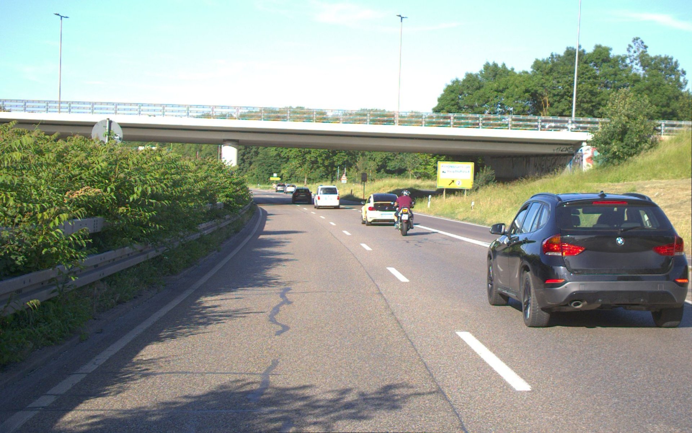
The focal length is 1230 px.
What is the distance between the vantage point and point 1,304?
384 inches

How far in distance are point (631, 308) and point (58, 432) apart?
21.7 ft

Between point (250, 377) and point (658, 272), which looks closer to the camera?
point (250, 377)

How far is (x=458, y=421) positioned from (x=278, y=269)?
16.3 meters

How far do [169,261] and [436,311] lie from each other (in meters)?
4.96

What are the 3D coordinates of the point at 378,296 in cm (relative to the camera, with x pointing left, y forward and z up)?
(-51, 1830, -124)

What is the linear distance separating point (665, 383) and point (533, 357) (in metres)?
1.71

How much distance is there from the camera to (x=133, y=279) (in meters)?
17.0

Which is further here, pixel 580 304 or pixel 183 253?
pixel 183 253

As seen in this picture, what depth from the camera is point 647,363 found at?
11265 millimetres

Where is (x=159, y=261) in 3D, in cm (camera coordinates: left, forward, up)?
(281, 1879, -74)

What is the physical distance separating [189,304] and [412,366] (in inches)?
264

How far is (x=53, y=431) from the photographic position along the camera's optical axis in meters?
7.91

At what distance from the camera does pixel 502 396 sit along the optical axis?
945cm

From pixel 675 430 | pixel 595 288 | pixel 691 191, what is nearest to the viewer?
pixel 675 430

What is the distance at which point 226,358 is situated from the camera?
11.4 metres

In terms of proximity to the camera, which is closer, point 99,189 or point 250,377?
point 250,377

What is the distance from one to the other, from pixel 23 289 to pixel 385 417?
389 centimetres

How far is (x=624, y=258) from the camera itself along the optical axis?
40.5 ft

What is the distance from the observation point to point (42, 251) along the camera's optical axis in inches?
421

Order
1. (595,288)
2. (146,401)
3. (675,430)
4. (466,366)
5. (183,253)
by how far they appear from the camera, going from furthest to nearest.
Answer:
(183,253)
(595,288)
(466,366)
(146,401)
(675,430)

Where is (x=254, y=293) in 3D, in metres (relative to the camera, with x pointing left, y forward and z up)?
(1.33, 18.53, -1.22)

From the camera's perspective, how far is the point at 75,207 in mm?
13347
